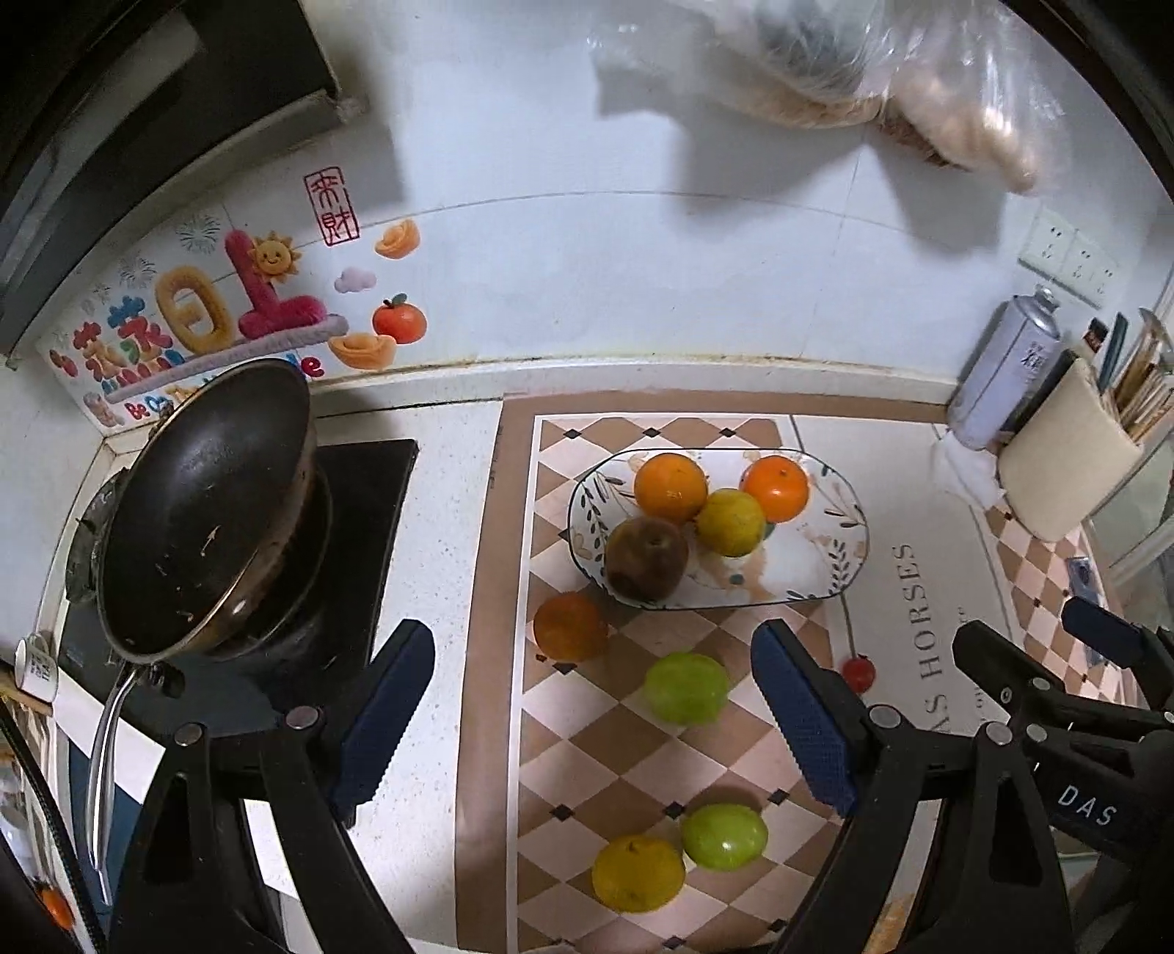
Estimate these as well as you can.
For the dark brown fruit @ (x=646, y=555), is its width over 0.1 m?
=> no
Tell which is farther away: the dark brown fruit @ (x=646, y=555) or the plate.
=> plate
